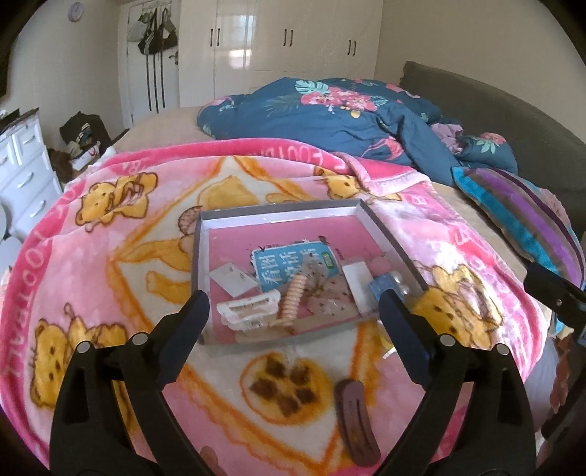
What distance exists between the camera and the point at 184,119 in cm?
101.6

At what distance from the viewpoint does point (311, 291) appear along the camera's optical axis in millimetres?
272

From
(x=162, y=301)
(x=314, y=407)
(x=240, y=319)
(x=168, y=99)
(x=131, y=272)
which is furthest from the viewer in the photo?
(x=168, y=99)

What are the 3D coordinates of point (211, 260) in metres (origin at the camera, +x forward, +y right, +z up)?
(0.323, -0.123, -0.041)

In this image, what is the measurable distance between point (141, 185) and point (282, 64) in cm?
240.1

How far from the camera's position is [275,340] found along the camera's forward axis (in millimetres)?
218

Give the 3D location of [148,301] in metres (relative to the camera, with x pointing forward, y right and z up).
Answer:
(0.250, -0.195, -0.092)

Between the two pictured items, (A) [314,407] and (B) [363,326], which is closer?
(A) [314,407]

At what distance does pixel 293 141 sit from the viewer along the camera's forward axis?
0.54m

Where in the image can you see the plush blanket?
(92, 293)

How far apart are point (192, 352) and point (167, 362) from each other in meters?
0.19

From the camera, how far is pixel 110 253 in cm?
29.1

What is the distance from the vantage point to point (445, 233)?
1.328 feet

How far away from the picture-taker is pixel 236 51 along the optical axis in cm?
178.6

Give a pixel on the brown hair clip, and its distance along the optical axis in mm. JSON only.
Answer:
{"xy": [357, 421], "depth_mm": 169}

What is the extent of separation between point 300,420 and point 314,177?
46.1 centimetres

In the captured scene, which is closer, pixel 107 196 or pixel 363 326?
pixel 363 326

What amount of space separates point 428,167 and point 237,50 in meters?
2.35

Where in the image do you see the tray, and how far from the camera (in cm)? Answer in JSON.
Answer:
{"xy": [198, 256], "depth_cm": 29.6}

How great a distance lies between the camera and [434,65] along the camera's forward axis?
144.6 cm
